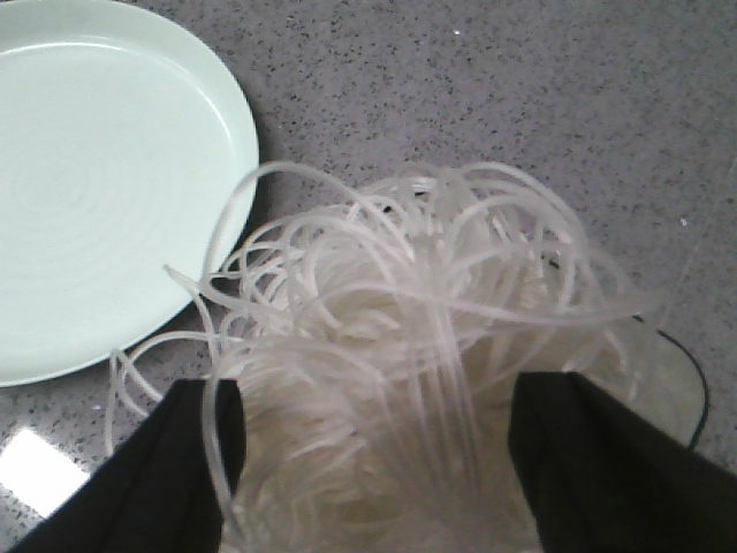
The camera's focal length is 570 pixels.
<question>am i right that the surface at column 289, row 491 is further from camera than the surface at column 673, row 277</question>
<answer>Nope.</answer>
<question>Can you tell if the surface at column 86, row 472 is closer to the camera than the surface at column 131, row 45?</question>
<answer>Yep.</answer>
<question>Under 0.15 m from the camera, the surface at column 106, row 39?</question>
<answer>Nope.</answer>
<question>Guess how far the surface at column 432, row 134 is from the lens. Tell me briefly.</question>
<answer>Maybe 0.281 m.</answer>
<question>depth from camera for the surface at column 487, row 65
Tell me briefly.</question>
<answer>About 0.301 m from the camera.</answer>
<question>Tell me how far it is between the surface at column 673, row 277 and the surface at column 131, row 45. Tell me briefly.</question>
<answer>Estimated: 0.276 m.</answer>
<question>Length of the straight line joining the surface at column 289, row 491 and the surface at column 432, row 134? Answer in a sentence.</question>
<answer>My estimate is 0.200 m.</answer>
<question>The surface at column 487, row 65 to the surface at column 86, row 472, how far? Tell me briefly.</question>
<answer>About 0.263 m, straight-line.</answer>
